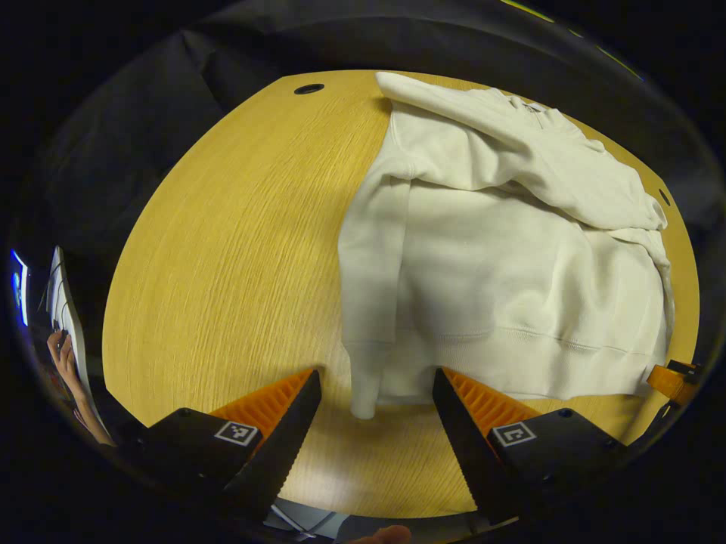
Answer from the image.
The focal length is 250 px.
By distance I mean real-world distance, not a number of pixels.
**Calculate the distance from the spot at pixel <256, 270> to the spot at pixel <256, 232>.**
Straight line: 1.4 inches.

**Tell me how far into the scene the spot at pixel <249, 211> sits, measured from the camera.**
Approximately 7.1 inches.

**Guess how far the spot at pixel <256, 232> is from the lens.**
It's roughly 6.9 inches from the lens.

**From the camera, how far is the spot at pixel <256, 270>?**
6.6 inches.

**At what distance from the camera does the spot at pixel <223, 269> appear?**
Its depth is about 6.6 inches.

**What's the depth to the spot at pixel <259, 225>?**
Somewhere near 7.0 inches.

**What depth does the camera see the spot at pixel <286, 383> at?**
Estimated at 4.5 inches.

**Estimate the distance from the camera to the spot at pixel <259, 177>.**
About 7.4 inches.

